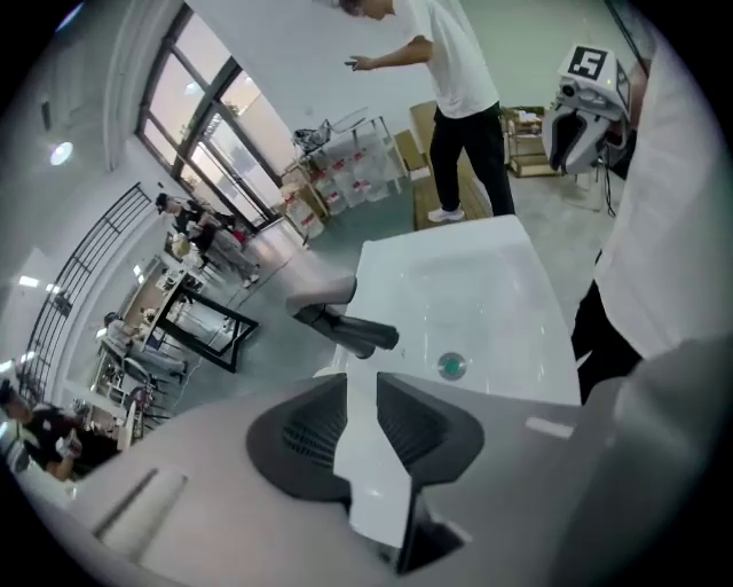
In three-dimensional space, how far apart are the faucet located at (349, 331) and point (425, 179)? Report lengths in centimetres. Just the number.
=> 223.9
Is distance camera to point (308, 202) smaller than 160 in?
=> Yes
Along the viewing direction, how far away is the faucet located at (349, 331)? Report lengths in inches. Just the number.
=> 8.5
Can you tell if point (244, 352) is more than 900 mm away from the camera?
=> Yes
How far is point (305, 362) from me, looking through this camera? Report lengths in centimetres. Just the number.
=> 93.4
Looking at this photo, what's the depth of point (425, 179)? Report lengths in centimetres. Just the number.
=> 180.0
